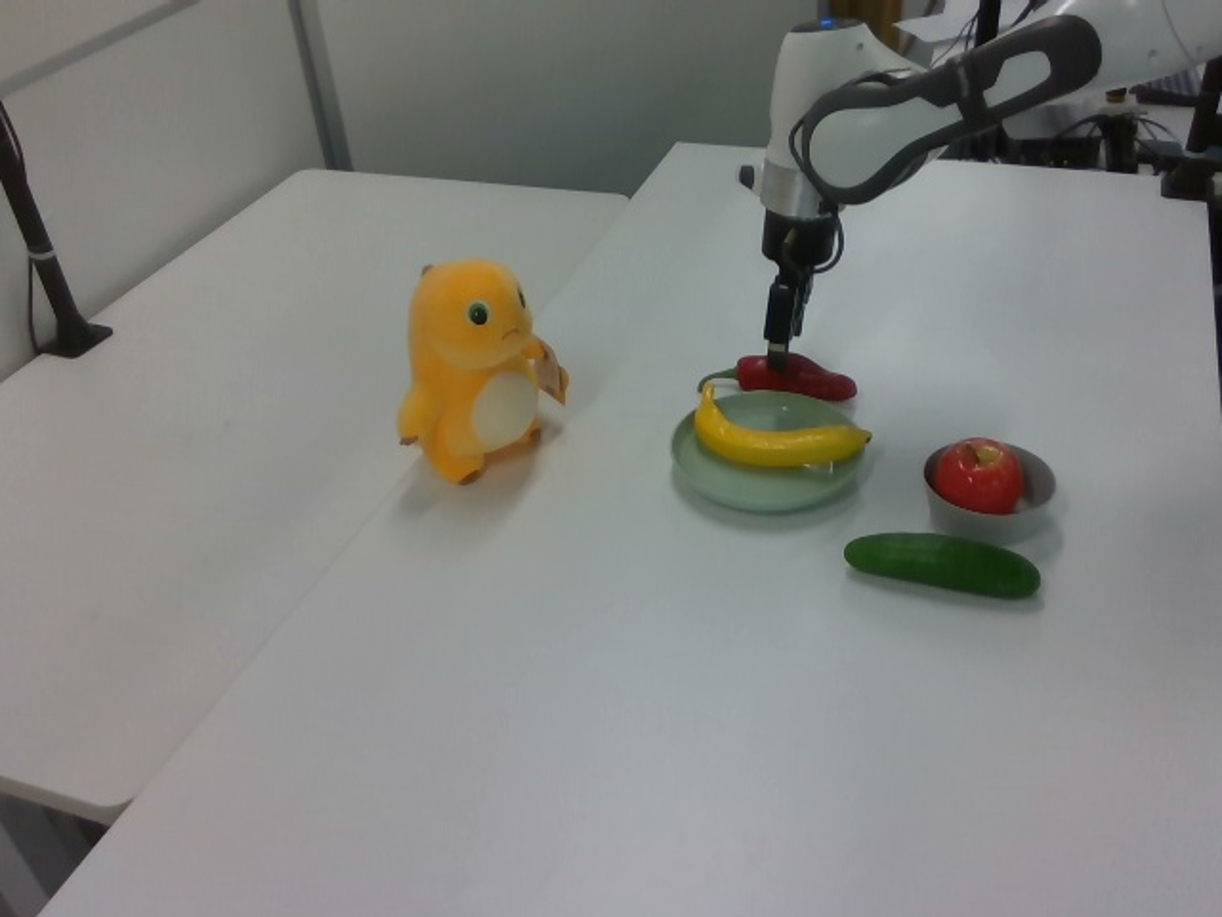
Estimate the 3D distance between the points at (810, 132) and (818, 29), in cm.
12.1
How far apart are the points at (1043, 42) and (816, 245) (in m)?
0.319
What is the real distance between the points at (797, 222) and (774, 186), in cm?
6.4
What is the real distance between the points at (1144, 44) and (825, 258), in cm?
37.1
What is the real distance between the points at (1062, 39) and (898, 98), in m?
0.134
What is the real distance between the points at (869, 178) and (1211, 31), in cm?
27.6
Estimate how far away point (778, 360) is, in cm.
123.0
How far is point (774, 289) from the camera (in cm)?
118.0
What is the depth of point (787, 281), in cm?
120.0
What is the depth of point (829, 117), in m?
1.009
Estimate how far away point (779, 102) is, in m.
1.121
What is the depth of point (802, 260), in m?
1.189
